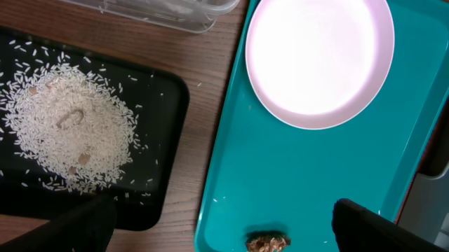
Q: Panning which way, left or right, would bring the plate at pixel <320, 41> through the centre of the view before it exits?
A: right
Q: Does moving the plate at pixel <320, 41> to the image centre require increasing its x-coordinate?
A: no
